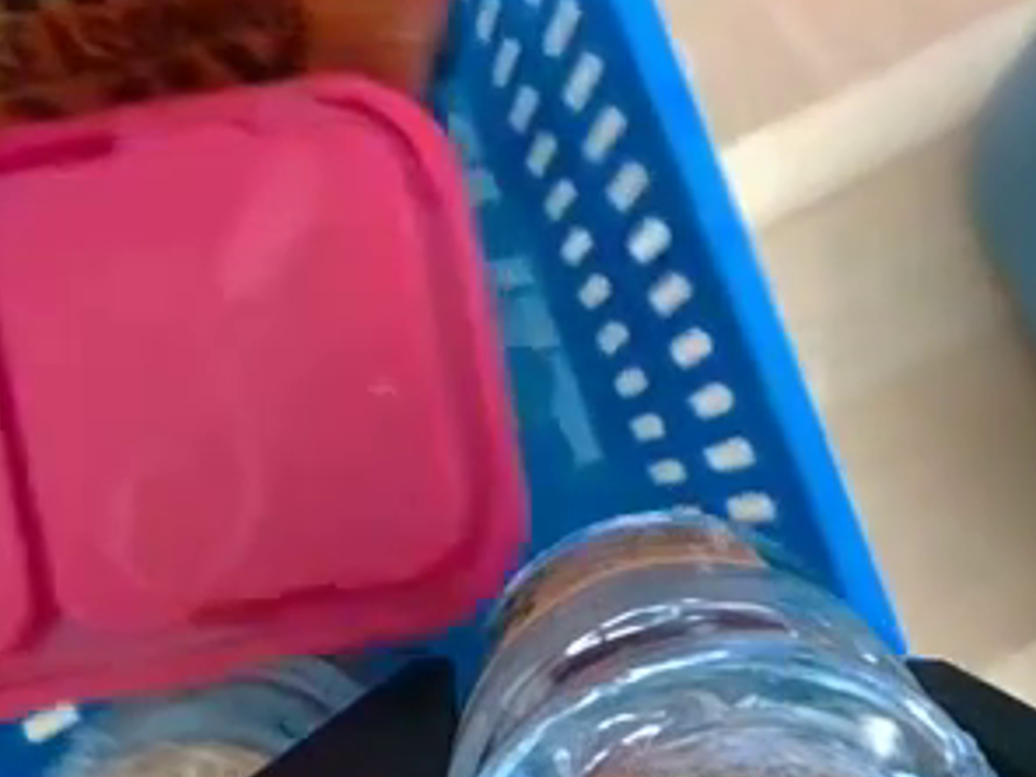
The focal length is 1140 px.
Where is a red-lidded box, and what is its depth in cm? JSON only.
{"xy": [89, 355], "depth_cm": 9.1}
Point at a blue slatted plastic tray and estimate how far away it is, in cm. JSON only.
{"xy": [656, 379], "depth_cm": 14.8}
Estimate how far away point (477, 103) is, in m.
0.170
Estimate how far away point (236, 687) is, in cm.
11.6
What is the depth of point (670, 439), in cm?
15.1
